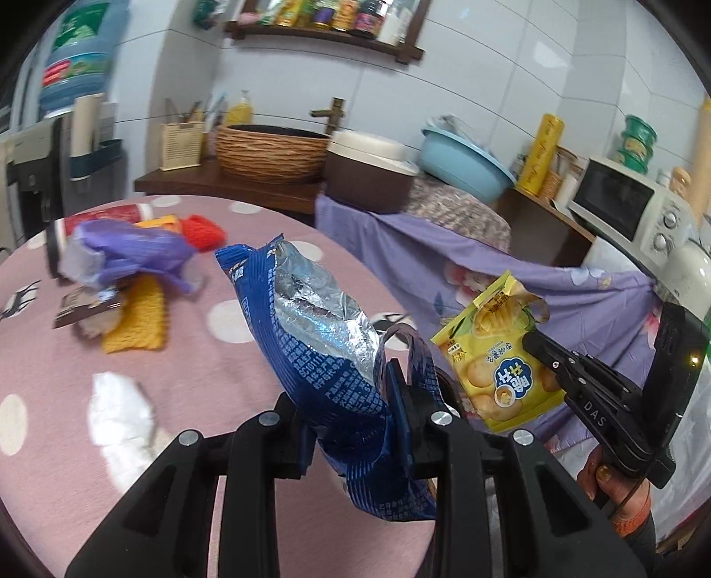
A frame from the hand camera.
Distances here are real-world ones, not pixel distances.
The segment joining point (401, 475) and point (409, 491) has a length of 0.9 centimeters.
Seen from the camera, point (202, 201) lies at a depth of 49.2 centimeters.
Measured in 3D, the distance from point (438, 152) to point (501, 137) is 51.7 centimeters.
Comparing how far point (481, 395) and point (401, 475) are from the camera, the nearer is point (401, 475).
